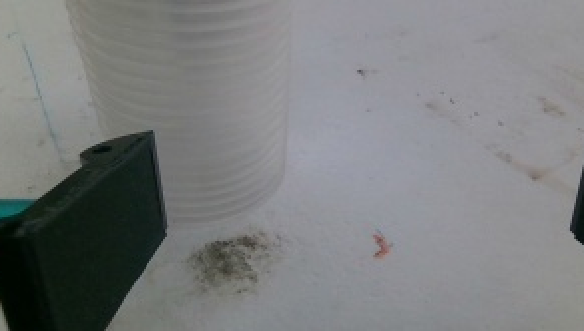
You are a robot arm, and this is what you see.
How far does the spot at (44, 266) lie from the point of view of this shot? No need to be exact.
The depth is 6 cm.
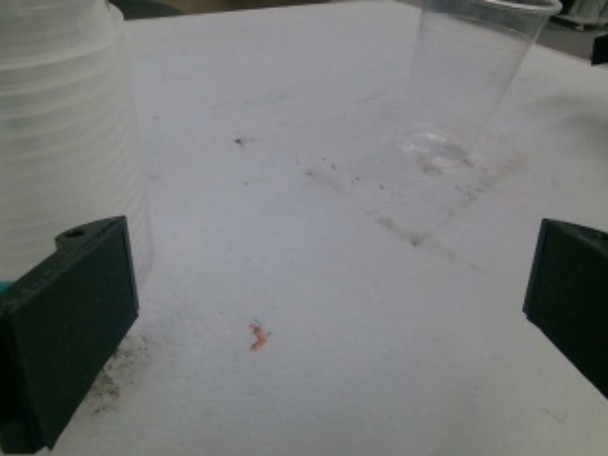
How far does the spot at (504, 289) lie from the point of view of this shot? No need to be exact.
The depth is 18 cm.
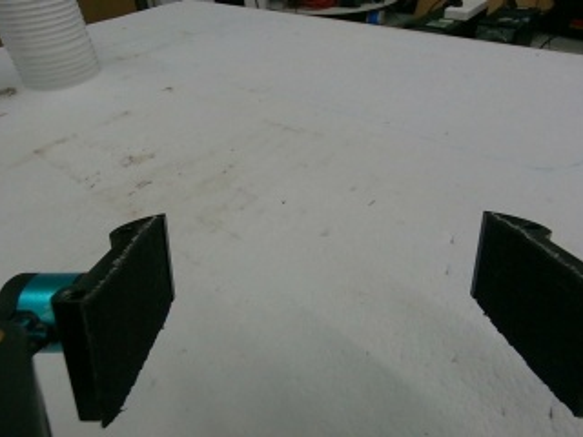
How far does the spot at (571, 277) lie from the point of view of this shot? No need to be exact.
The depth is 7 cm.
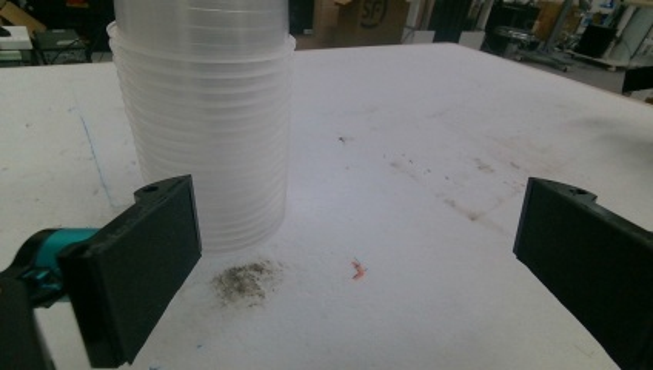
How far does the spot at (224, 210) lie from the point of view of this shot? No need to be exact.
The depth is 15 cm.
